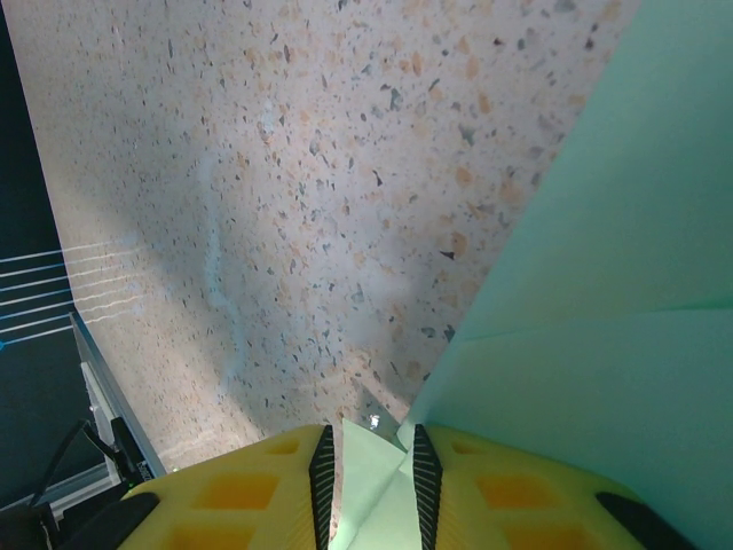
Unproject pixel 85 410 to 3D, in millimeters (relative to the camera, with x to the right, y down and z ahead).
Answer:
(-411, 191, 646)

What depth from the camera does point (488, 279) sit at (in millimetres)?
75

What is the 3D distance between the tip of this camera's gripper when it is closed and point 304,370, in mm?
45

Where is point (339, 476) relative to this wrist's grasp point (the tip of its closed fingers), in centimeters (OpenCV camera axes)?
(-1.0, 2.3, 3.7)

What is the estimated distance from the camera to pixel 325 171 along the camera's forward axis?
10.1 centimetres

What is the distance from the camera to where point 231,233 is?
0.481 feet

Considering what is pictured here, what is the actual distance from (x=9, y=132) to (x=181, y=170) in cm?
44.6

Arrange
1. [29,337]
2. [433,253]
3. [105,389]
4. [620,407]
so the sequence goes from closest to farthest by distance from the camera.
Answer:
[620,407]
[433,253]
[105,389]
[29,337]

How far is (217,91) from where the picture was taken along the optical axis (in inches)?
5.15

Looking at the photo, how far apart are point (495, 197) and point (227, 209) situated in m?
0.100

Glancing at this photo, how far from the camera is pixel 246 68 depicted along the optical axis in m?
0.115

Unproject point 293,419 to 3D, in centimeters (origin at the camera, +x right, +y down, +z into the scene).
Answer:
(-2.4, 4.6, 14.6)

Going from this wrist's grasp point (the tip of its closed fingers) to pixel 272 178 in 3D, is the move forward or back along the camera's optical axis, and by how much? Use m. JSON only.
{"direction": "forward", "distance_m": 0.026}

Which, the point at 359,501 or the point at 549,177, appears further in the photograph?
the point at 359,501

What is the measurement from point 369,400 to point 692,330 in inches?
2.85

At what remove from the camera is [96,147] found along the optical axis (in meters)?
0.261

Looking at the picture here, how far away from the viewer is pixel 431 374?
0.091m

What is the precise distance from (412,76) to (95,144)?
0.835ft

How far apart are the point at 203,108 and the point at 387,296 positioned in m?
0.092

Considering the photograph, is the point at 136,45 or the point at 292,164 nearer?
the point at 292,164

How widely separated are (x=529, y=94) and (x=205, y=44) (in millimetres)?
106

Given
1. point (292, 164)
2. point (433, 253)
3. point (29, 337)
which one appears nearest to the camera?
point (433, 253)

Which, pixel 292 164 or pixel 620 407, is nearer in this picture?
pixel 620 407

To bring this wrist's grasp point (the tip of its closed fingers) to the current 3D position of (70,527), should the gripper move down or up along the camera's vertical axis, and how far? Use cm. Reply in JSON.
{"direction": "down", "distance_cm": 16.6}

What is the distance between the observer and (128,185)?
8.95 inches

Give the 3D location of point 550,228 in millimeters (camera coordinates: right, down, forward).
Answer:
(26, -7, 64)

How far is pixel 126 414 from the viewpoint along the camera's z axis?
0.439 m
